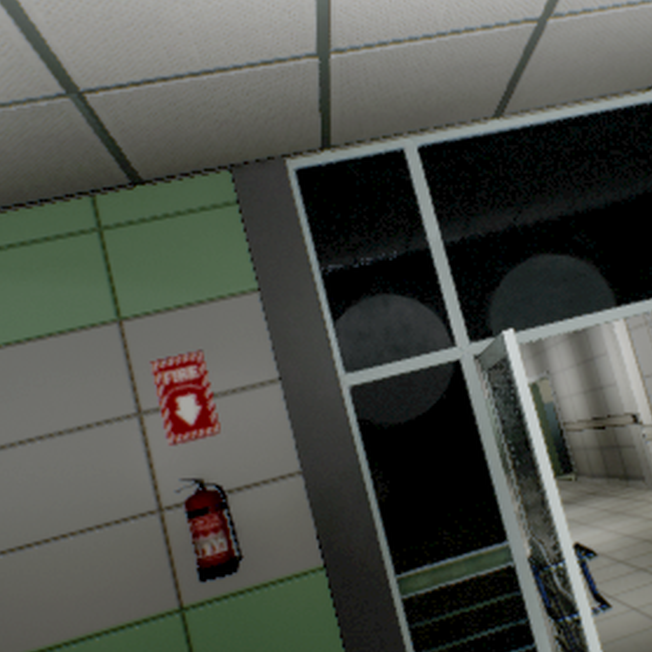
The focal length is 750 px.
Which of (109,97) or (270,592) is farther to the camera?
(270,592)

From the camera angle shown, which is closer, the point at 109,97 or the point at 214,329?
the point at 109,97

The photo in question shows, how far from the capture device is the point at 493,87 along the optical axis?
12.7 feet

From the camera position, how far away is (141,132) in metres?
3.64

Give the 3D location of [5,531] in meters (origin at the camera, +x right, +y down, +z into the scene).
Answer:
(-1.50, 1.00, 3.97)

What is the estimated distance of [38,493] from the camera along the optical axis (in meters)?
3.99

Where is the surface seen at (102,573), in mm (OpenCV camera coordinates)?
(-1053, 1220, 3921)

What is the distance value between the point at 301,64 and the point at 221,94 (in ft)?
1.27

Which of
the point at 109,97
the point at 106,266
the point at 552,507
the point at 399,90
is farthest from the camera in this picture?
the point at 106,266

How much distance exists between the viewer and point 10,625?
3.89 meters

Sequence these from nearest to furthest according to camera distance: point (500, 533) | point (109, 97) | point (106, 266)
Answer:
point (109, 97), point (500, 533), point (106, 266)

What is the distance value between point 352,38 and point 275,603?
2716mm

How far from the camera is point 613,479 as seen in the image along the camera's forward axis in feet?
38.5

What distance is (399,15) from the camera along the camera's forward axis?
9.99 feet

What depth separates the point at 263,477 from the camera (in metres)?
3.98

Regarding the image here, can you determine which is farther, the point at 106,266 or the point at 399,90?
the point at 106,266

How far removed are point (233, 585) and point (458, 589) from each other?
1.15 m

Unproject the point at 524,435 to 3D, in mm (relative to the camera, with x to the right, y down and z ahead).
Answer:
(923, 502, 3328)

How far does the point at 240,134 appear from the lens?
386 centimetres

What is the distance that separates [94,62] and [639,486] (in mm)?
10128

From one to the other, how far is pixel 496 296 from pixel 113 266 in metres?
2.05

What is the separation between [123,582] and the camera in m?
3.91

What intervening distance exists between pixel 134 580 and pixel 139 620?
192 mm
